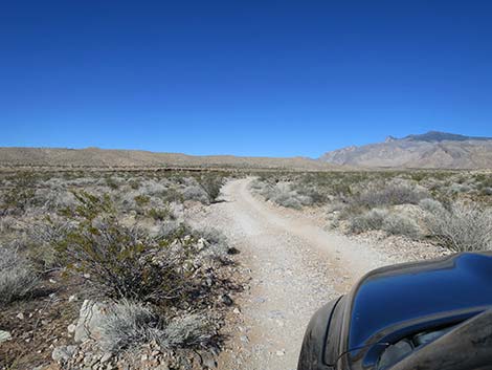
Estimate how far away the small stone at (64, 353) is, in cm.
297.7
